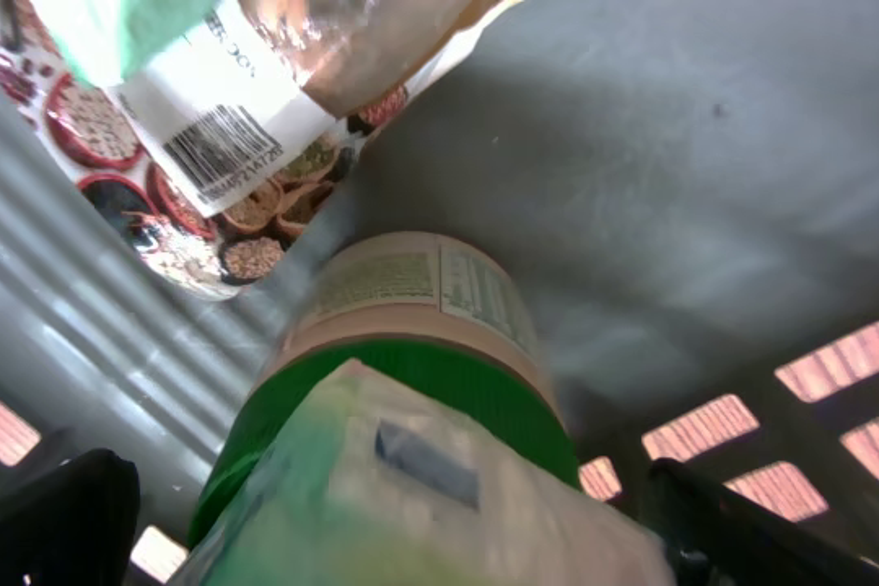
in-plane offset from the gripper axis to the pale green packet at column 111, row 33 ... 0.04 meters to the left / 0.07 meters up
